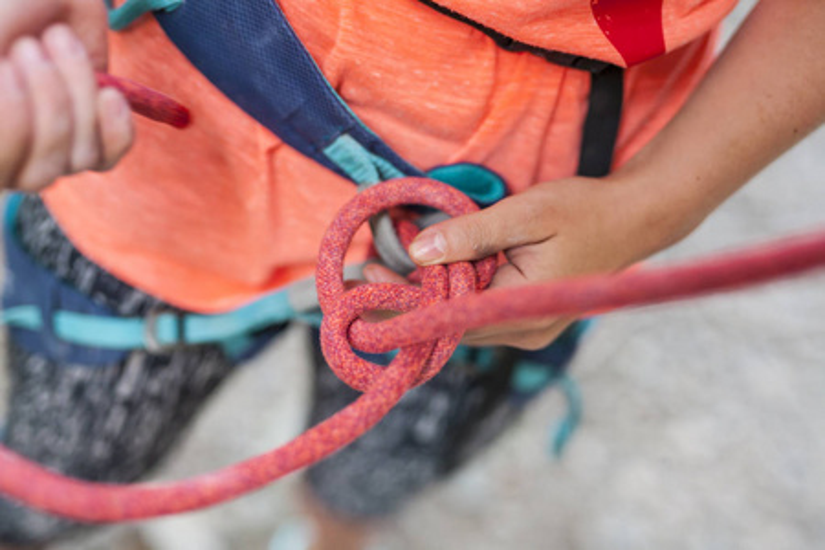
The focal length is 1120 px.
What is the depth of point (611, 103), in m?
0.366
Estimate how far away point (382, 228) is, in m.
0.367
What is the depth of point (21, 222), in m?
0.437
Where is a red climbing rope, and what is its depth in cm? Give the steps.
Pixel: (147, 101)
Edge pixels: (98, 76), (187, 121)
Size in the image = √((187 - 98)² + (121 - 76)²) = 100 px
Physical size ≈ 3.1 cm
Depth = focal length · physical size / size in the image = 1120 · 3.1 / 100 = 34.7 cm
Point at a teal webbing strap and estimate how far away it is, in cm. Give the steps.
Pixel: (569, 417)
Edge pixels: (558, 457), (574, 380)
Size in the image = √((574 - 558)² + (457 - 380)²) = 79 px
Physical size ≈ 4.0 cm
Depth = focal length · physical size / size in the image = 1120 · 4.0 / 79 = 56.7 cm
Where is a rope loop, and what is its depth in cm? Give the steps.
Pixel: (389, 294)
Edge pixels: (352, 387), (428, 180)
Size in the image = √((428 - 352)² + (387 - 180)²) = 221 px
Physical size ≈ 6.6 cm
Depth = focal length · physical size / size in the image = 1120 · 6.6 / 221 = 33.4 cm
